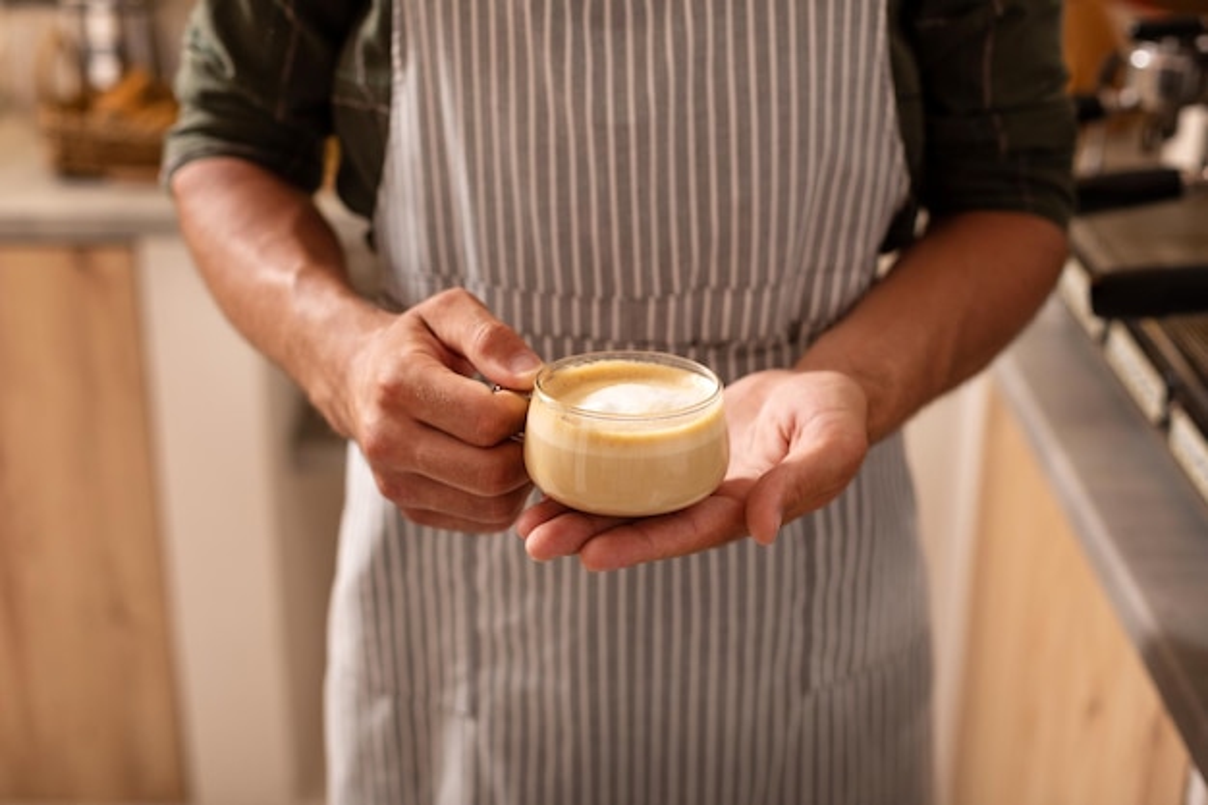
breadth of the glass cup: 9 cm
